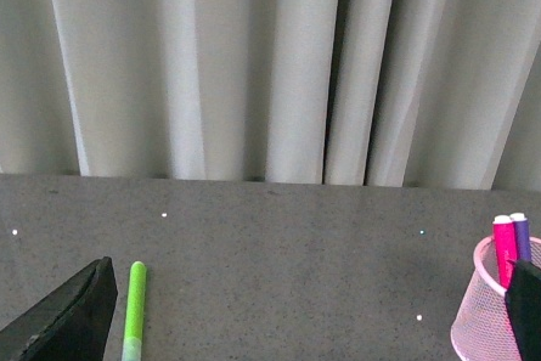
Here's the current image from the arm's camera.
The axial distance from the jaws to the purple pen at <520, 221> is 23 centimeters.
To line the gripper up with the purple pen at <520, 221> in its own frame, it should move 19 centimeters right and 15 centimeters down.
